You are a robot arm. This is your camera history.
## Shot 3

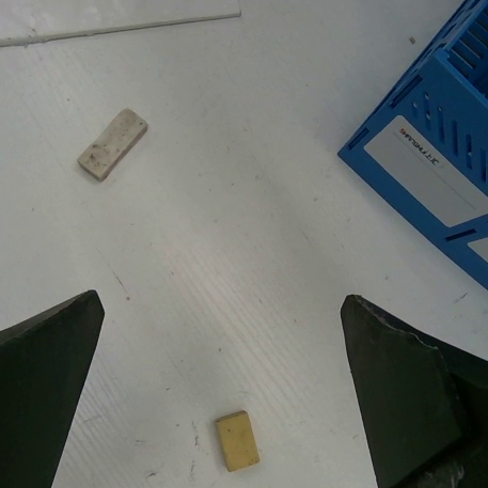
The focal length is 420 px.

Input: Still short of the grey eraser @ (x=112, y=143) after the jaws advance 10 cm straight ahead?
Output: yes
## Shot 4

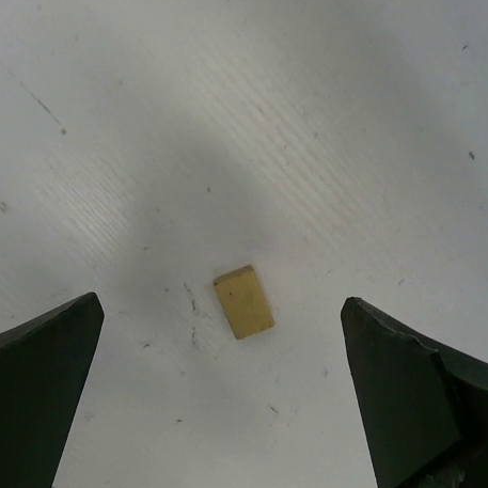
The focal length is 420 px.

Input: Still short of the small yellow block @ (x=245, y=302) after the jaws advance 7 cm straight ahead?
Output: no
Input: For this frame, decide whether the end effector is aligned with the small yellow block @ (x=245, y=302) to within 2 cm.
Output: no
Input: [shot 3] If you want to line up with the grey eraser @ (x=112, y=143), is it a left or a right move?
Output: With the gripper as reference, the grey eraser @ (x=112, y=143) sits to the left.
